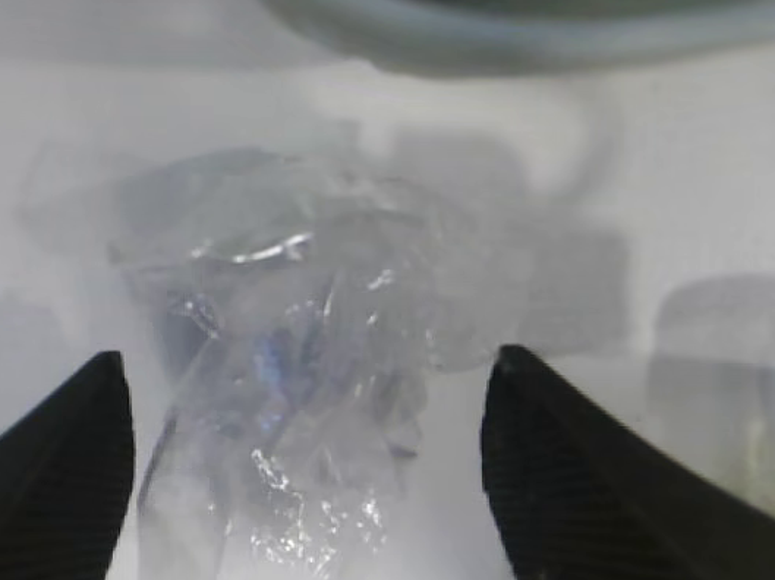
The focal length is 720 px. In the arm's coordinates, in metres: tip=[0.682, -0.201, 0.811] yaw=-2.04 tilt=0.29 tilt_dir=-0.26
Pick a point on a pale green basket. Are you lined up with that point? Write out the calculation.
Pale green basket: pixel (425, 27)
Spot straight below the gripper: (306, 344)
Error right in the picture ≈ 0.022 m
Error up in the picture ≈ 0.059 m
Picture right, in the arm's axes = (cos(yaw), sin(yaw)) = (cos(-2.04), sin(-2.04)) = (-0.452, -0.892)
Picture up, in the arm's axes = (-sin(yaw), cos(yaw)) = (0.892, -0.452)
Move = error right × picture right + error up × picture up = 0.022 × (-0.452, -0.892) + 0.059 × (0.892, -0.452) = (0.043, -0.046) m
New position = tip + move = (0.682, -0.201) + (0.043, -0.046) = (0.725, -0.247) m
Distance to move = √(0.043² + (-0.046)²) = 0.063 m
Lined up (within 0.02 m)? 0.063 ≥ 0.02, so no
